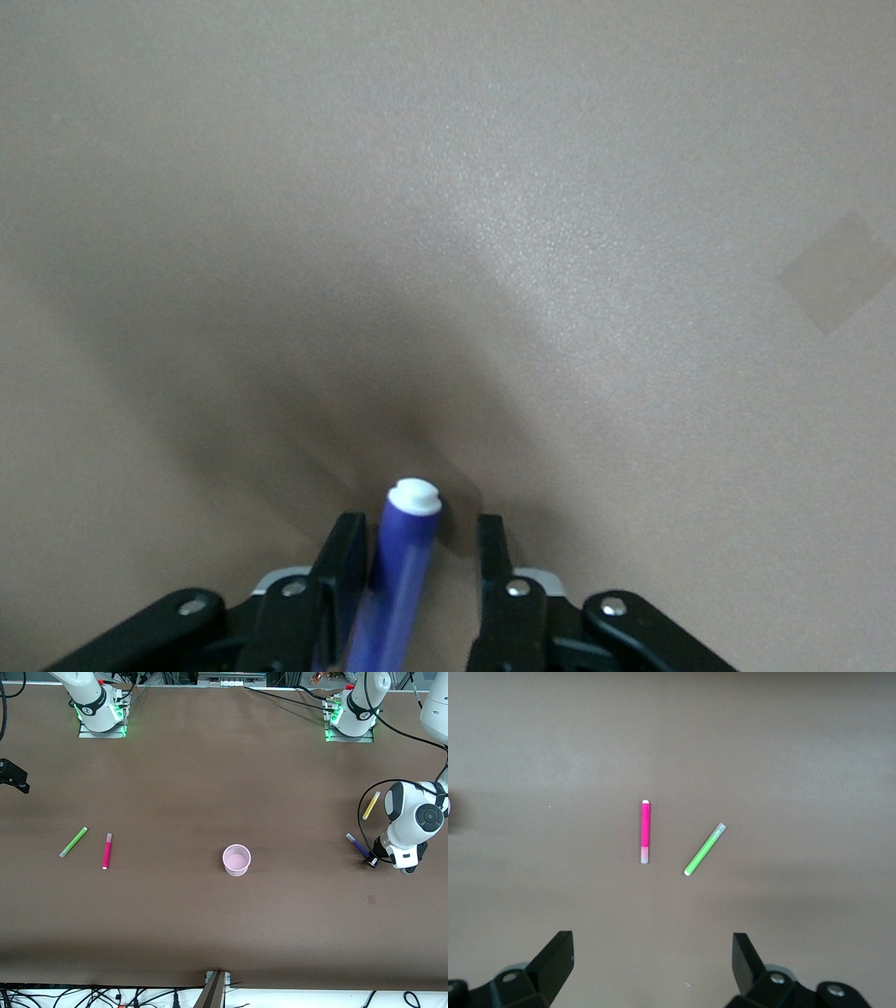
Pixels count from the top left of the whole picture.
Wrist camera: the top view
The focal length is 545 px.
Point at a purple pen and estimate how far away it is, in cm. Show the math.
Position in the image: (399, 561)
Edge pixels: (372, 572), (421, 585)
Size in pixels = √((421 − 372)² + (585 − 572)²) = 51 px
Real size ≈ 1.4 cm
Distance from the camera = focal length × real size / size in pixels = 545 × 1.4 / 51 = 15.0 cm
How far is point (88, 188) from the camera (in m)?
0.149
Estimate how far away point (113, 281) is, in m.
0.151
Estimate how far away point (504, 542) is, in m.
0.143
